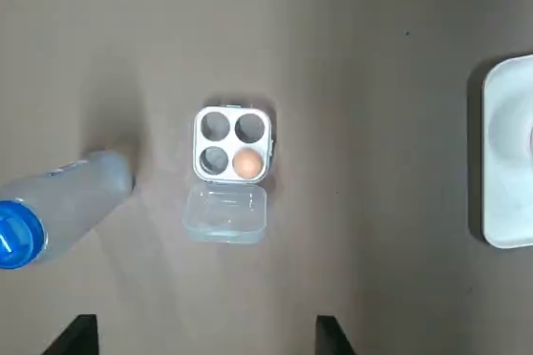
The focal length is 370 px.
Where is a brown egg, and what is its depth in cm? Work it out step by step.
Position in the image: (247, 161)
Edges: (237, 153), (258, 174)
Size in the image = √((258 − 237)² + (174 − 153)²) = 30 px
Physical size ≈ 4.1 cm
Depth = focal length × physical size ÷ size in the image = 370 × 4.1 ÷ 30 = 50.6 cm
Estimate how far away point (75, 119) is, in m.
0.544
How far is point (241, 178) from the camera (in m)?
0.516
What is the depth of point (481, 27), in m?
0.478
